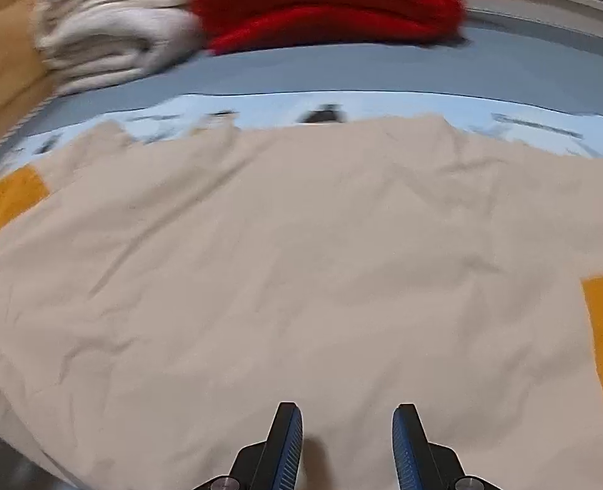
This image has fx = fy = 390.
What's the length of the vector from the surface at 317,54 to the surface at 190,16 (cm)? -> 36.1 cm
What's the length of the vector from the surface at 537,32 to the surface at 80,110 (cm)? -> 122.4 cm
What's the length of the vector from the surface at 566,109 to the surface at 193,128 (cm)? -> 57.1 cm
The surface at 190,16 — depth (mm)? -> 795 mm
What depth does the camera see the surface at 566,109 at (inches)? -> 18.5 in
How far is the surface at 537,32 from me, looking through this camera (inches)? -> 32.4 in
